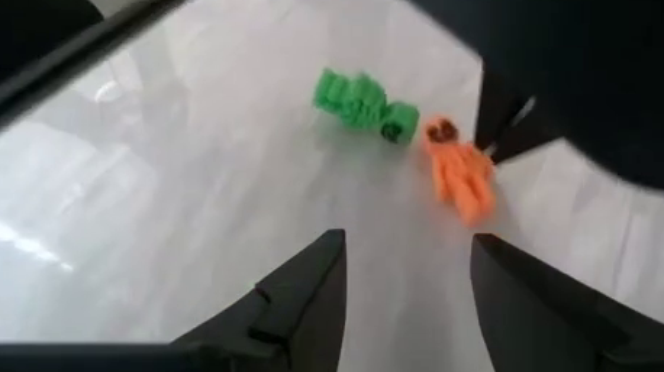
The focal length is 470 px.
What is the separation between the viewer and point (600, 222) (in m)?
0.14

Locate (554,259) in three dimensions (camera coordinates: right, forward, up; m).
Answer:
(0.066, 0.136, -0.022)

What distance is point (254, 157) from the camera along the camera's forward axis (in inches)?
6.00

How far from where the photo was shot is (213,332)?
2.48 inches

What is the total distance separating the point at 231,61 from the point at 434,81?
0.08 meters

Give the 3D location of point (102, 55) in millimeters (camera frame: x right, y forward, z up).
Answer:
(-84, 176, 48)

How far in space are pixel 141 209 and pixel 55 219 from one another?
0.075ft

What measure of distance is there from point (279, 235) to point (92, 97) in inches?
3.30

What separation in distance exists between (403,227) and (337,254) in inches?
2.09

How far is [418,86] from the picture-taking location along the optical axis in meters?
0.17

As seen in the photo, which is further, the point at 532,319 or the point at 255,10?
the point at 255,10

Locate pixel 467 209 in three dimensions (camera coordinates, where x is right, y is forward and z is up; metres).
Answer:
(0.042, 0.142, -0.007)

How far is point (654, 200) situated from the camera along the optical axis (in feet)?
0.49

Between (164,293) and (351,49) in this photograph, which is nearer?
(164,293)

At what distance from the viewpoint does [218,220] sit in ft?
0.46

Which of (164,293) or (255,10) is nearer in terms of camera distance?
(164,293)

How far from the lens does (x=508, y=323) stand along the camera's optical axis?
0.271 ft

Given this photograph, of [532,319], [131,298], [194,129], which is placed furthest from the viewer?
[194,129]

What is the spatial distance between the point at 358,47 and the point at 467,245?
90 mm

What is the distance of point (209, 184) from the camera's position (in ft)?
0.48

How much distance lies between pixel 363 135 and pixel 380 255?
0.04m

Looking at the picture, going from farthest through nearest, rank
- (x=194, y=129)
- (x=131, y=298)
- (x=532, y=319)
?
(x=194, y=129) > (x=131, y=298) > (x=532, y=319)

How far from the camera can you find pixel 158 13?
190 millimetres
